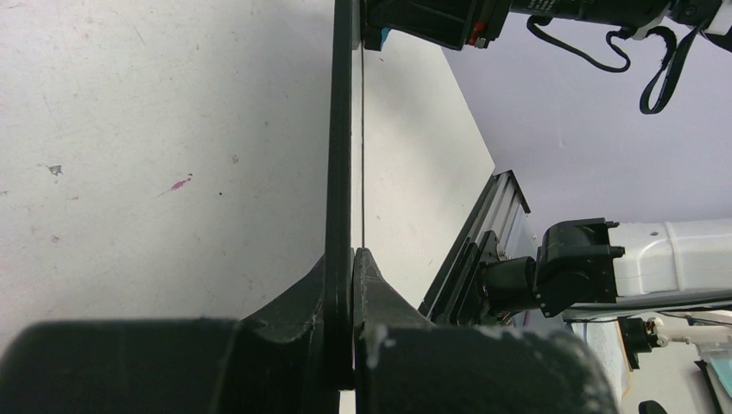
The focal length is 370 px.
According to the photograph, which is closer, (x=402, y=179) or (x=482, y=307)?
(x=402, y=179)

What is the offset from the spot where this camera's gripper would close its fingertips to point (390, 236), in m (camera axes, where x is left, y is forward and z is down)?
(-0.030, 0.201, 0.007)

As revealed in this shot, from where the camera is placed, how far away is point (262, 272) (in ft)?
0.762

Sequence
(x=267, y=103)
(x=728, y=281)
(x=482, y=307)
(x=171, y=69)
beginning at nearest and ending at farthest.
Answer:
(x=171, y=69), (x=267, y=103), (x=728, y=281), (x=482, y=307)

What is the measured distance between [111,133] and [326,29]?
0.789ft

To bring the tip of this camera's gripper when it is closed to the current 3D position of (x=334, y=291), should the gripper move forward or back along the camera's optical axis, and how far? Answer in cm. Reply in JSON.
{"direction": "back", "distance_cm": 6.4}

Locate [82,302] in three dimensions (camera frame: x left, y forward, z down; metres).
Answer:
(0.121, 0.159, 0.039)

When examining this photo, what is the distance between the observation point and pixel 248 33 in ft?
0.918

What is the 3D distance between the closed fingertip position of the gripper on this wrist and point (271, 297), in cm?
10.5

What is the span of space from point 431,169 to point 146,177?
0.327 m

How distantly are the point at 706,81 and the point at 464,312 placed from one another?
469mm

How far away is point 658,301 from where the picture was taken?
47.8 centimetres

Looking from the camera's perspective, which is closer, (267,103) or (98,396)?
(98,396)

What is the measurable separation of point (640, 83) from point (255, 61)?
55.6 centimetres

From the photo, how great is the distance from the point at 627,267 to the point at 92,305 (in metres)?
0.410

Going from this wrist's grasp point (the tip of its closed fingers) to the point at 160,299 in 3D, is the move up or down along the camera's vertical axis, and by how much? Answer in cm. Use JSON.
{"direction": "down", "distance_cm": 2.7}

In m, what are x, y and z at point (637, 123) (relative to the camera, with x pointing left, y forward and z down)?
(-0.417, 0.563, -0.134)

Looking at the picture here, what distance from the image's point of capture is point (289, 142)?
282 mm

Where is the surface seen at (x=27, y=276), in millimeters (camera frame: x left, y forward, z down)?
(135, 148, 26)

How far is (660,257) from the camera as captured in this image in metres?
0.336

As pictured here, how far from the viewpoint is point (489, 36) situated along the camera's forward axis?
0.929 ft

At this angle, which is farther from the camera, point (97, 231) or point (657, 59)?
point (657, 59)

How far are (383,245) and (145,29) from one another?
0.233m

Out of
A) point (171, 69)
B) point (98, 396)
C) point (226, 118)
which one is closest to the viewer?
point (98, 396)

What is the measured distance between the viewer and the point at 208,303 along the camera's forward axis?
201 mm

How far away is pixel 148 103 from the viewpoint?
0.205 m

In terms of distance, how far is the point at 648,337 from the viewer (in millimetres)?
1138
